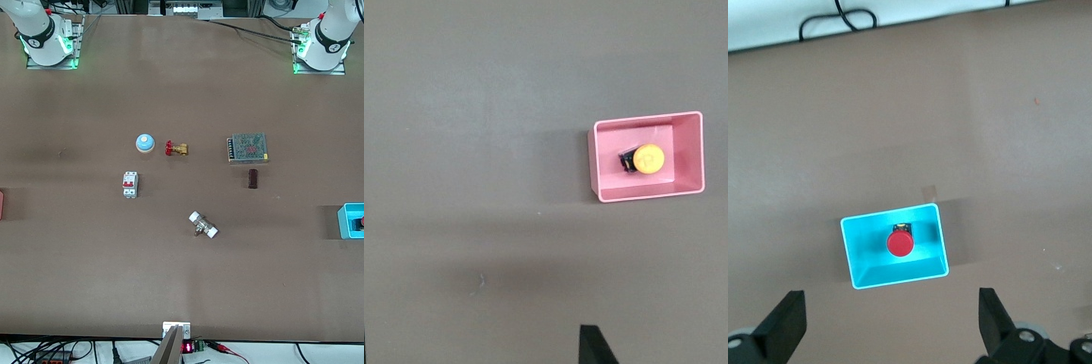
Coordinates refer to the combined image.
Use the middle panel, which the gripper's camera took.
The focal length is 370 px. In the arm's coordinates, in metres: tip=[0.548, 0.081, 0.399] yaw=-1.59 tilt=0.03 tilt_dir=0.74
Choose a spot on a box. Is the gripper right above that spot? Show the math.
Box: at (648, 192)
Going straight down, the gripper lands at: (495, 215)
Gap right in the picture ~ 0.215 m
Gap up in the picture ~ 0.036 m
Picture right, in the arm's axes = (cos(yaw), sin(yaw)) = (cos(-1.59), sin(-1.59)) = (-0.019, -1.000)
Picture up, in the arm's axes = (-sin(yaw), cos(yaw)) = (1.000, -0.019)
Move = gap right * picture right + gap up * picture up = 0.215 * (-0.019, -1.000) + 0.036 * (1.000, -0.019) = (0.032, -0.216) m
Goal = tip + move = (0.548, 0.081) + (0.032, -0.216) = (0.580, -0.135) m
Length of the move = sqrt(0.032**2 + (-0.216)**2) = 0.218 m
Lined up (within 0.02 m)? 0.218 >= 0.02, so no
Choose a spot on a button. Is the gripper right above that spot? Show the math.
Button: at (649, 159)
Going straight down, the gripper lands at: (495, 215)
Gap right in the picture ~ 0.204 m
Gap up in the picture ~ 0.082 m
Picture right, in the arm's axes = (cos(yaw), sin(yaw)) = (cos(-1.59), sin(-1.59)) = (-0.019, -1.000)
Picture up, in the arm's axes = (-sin(yaw), cos(yaw)) = (1.000, -0.019)
Move = gap right * picture right + gap up * picture up = 0.204 * (-0.019, -1.000) + 0.082 * (1.000, -0.019) = (0.078, -0.206) m
Goal = tip + move = (0.548, 0.081) + (0.078, -0.206) = (0.626, -0.125) m
Length of the move = sqrt(0.078**2 + (-0.206)**2) = 0.220 m
Lined up (within 0.02 m)? 0.220 >= 0.02, so no
